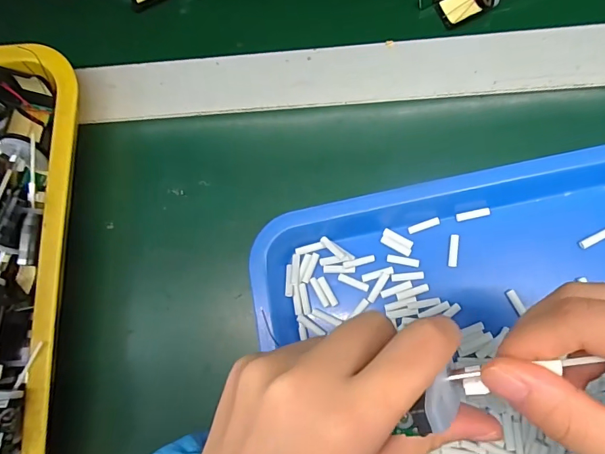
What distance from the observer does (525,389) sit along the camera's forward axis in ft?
0.413

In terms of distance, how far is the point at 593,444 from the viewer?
11.7cm

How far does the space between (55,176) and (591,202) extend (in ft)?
1.230

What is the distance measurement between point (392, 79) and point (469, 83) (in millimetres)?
58

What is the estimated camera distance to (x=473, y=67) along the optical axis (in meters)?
0.303

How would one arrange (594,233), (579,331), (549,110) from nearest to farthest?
1. (579,331)
2. (594,233)
3. (549,110)

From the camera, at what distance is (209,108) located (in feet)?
1.115

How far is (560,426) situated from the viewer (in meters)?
0.120

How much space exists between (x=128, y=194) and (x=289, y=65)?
16.2 cm

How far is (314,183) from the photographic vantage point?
0.323m

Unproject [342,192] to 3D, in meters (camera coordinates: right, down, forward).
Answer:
(0.033, -0.027, 0.325)

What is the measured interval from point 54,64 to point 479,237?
33.6 cm

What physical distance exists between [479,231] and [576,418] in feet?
0.565

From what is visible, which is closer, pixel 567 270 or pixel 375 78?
pixel 567 270

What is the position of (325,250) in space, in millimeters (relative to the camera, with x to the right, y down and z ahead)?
(17, 17, 295)

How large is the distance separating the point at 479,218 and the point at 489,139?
0.069m

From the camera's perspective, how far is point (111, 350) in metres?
0.321

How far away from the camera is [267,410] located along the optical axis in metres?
0.132

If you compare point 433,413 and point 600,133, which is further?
point 600,133

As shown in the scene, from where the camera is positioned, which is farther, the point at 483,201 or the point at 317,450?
the point at 483,201

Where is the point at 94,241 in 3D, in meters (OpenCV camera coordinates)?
(-0.159, 0.012, 0.341)

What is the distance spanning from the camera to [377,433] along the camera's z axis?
0.121 m

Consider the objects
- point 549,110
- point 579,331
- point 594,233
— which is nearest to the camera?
point 579,331
